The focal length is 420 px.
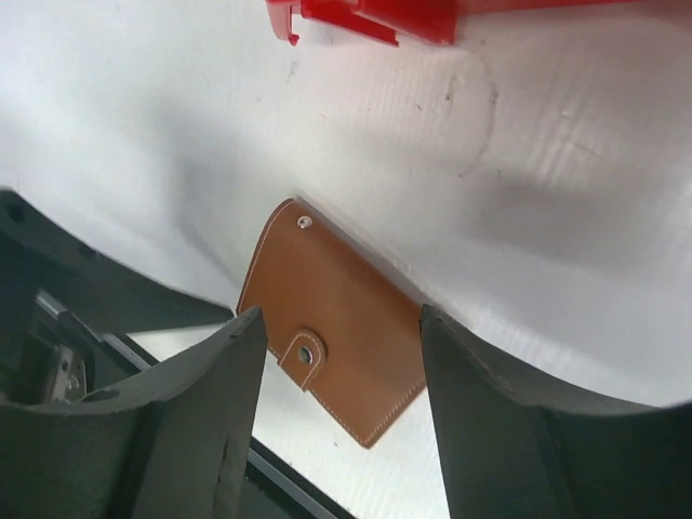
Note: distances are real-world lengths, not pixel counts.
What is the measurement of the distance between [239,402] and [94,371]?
0.342m

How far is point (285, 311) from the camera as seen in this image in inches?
8.42

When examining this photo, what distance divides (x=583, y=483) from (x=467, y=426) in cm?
4.1

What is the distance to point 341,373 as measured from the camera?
0.205m

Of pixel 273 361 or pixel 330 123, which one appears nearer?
pixel 330 123

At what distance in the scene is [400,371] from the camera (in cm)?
18.7

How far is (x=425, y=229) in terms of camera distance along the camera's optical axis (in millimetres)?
183

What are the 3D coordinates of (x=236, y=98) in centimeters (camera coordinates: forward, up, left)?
(21.9, 8.5, 5.9)

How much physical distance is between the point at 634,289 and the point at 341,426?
14.4cm

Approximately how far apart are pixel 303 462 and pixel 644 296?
205mm

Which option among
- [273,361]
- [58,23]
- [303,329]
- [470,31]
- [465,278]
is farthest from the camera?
[58,23]

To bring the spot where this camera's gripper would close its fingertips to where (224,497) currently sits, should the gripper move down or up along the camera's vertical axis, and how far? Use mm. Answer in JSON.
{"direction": "down", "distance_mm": 38}

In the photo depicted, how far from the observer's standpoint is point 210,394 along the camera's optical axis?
8.8 cm

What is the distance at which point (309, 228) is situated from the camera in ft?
0.648

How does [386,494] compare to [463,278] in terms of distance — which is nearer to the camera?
[463,278]

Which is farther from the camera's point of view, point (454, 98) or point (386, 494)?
point (386, 494)

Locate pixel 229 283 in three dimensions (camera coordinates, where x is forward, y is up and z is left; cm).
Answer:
(25.6, -1.3, 7.2)

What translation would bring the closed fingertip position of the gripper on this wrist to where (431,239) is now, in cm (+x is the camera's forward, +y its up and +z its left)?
(3.4, 2.8, -3.7)

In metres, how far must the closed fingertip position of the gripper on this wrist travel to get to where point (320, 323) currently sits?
0.057

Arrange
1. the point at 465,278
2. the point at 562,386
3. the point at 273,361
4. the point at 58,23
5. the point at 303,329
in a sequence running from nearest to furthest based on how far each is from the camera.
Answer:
the point at 562,386 → the point at 465,278 → the point at 303,329 → the point at 273,361 → the point at 58,23

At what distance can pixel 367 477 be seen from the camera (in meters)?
0.235

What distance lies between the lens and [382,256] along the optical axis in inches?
7.76

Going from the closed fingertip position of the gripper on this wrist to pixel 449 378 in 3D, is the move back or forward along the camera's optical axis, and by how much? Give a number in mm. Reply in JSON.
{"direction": "back", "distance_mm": 39}

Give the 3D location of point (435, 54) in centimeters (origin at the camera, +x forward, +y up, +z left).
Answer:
(16.4, 8.1, -3.3)

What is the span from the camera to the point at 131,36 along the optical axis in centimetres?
24.9

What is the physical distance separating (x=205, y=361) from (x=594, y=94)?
0.146 metres

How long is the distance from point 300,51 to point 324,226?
0.266 ft
